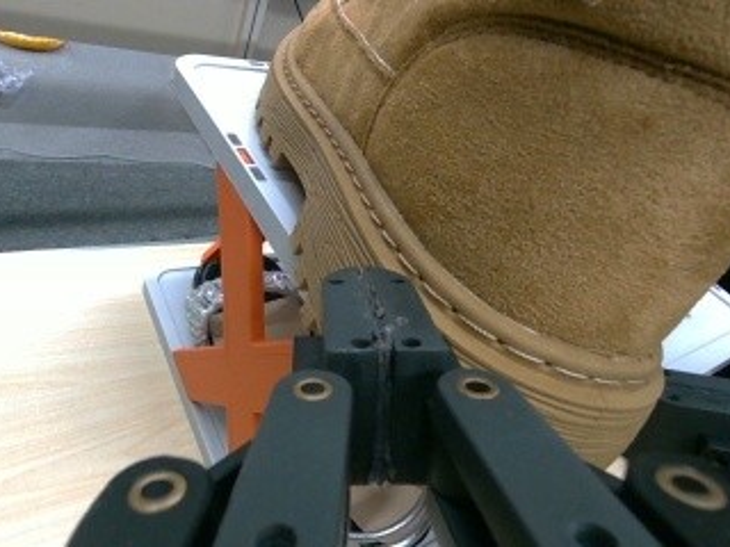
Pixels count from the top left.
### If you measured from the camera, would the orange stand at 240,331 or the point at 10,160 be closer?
The orange stand at 240,331

